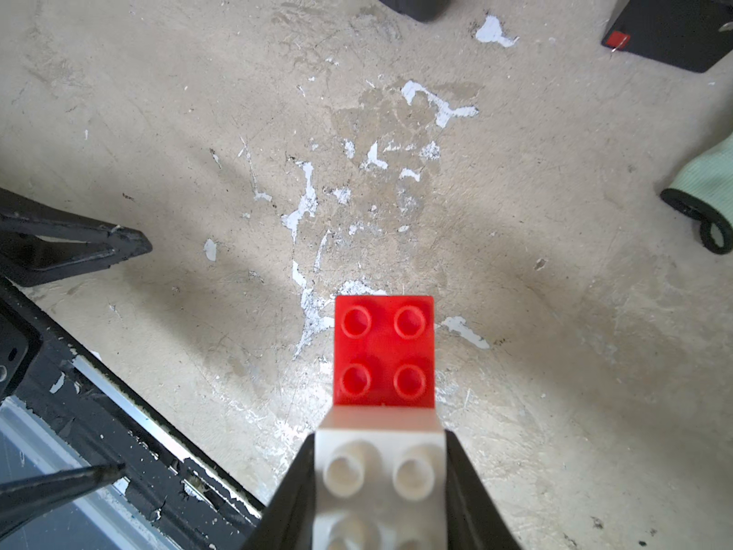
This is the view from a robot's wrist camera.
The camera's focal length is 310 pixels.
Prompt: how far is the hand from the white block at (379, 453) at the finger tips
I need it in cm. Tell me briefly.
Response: The white block at (379, 453) lies roughly 2.5 centimeters from the fingertips.

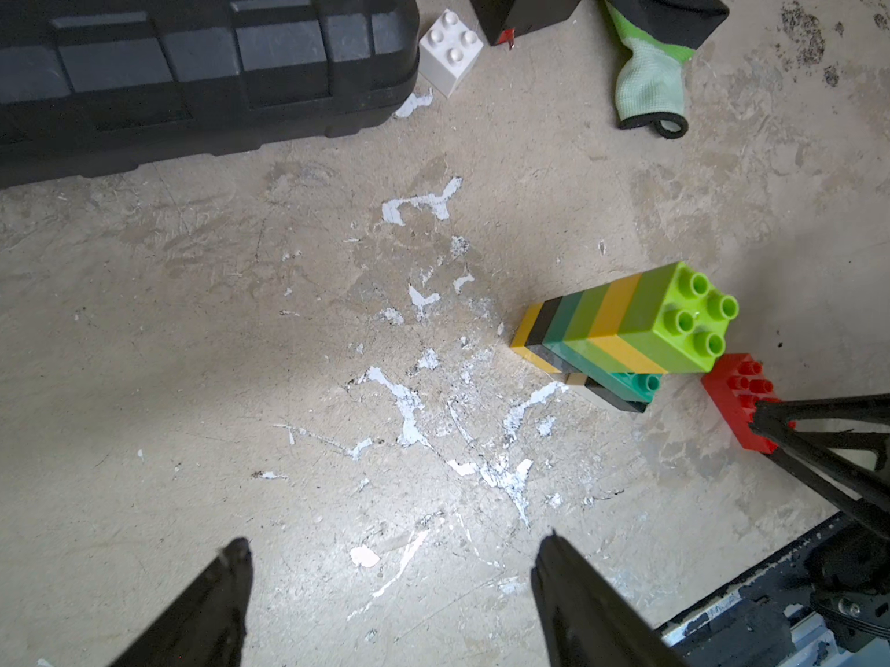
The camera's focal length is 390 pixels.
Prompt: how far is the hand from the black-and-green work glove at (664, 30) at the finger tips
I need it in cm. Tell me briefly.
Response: The black-and-green work glove at (664, 30) lies roughly 37.4 centimeters from the fingertips.

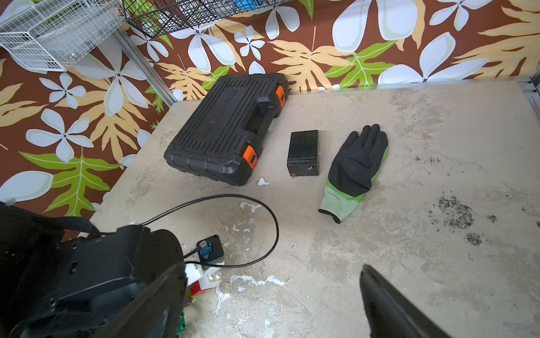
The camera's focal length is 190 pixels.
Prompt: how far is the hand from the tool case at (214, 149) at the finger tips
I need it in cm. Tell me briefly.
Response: The tool case at (214, 149) lies roughly 43.5 centimeters from the fingertips.

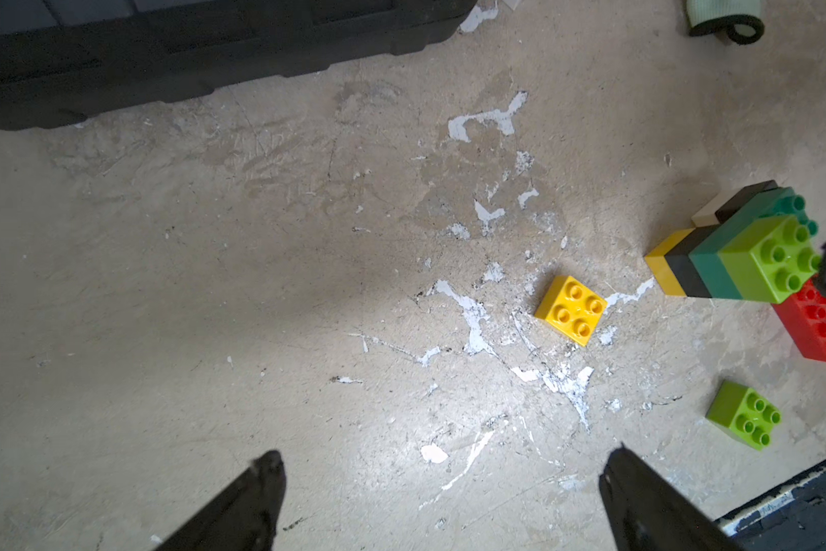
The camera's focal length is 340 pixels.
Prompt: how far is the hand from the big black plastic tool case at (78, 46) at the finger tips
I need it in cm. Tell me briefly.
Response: The big black plastic tool case at (78, 46) lies roughly 21.2 centimeters from the fingertips.

